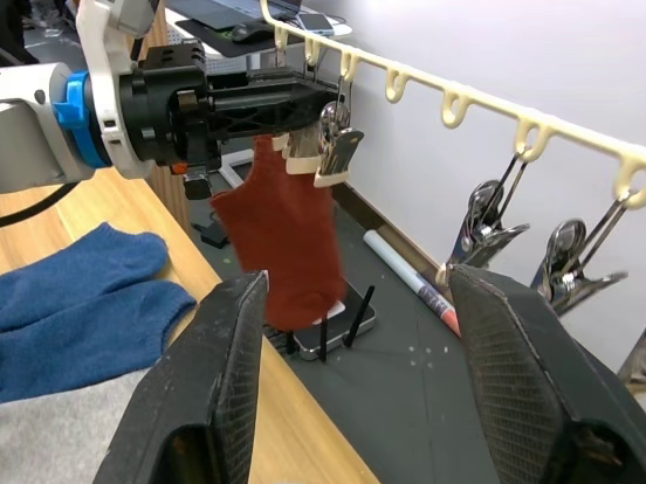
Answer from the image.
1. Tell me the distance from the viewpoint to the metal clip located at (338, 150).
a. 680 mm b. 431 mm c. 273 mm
c
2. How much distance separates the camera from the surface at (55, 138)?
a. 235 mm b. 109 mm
a
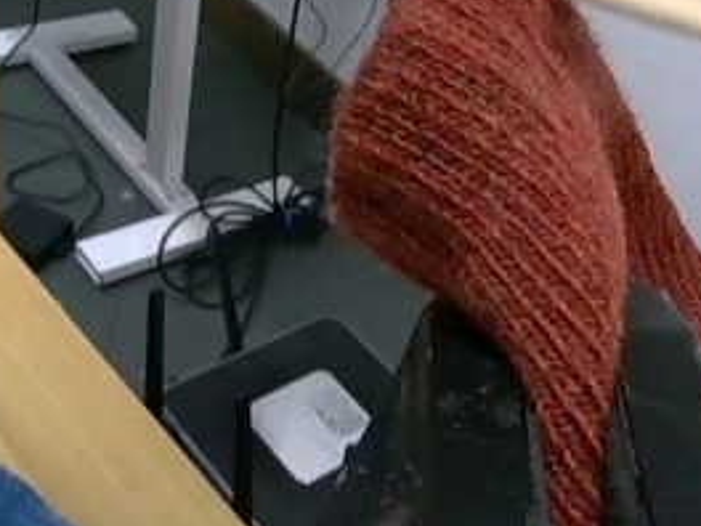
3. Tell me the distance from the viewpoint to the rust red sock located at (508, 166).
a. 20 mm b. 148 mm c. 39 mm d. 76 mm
d
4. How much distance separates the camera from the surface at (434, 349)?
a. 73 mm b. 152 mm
a
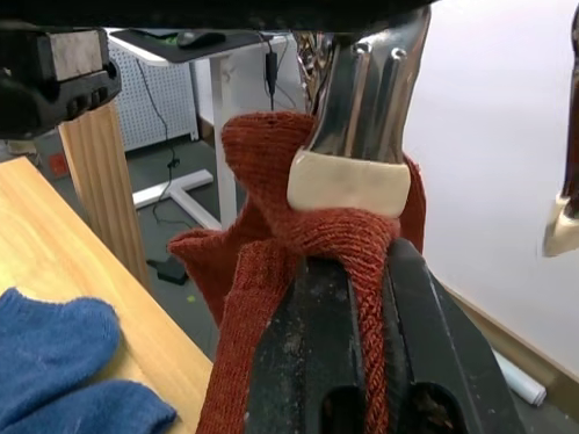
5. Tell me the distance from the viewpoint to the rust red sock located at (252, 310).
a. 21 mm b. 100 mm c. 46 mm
b
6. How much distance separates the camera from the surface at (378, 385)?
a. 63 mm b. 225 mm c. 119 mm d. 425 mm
a
